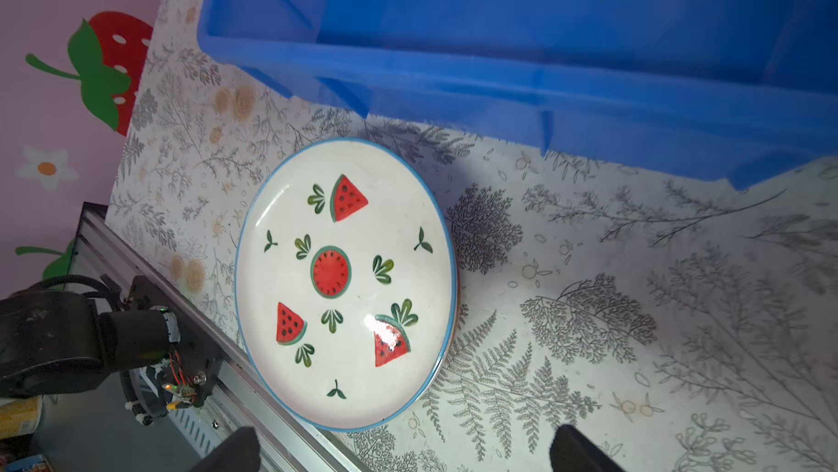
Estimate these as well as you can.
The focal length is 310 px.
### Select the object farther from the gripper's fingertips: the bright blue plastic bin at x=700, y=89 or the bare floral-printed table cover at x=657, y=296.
the bare floral-printed table cover

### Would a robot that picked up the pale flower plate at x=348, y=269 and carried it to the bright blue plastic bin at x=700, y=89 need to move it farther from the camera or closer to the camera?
closer

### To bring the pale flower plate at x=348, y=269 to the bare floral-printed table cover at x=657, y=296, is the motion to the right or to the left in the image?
right

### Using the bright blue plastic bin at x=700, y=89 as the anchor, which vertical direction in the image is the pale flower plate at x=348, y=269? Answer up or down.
down

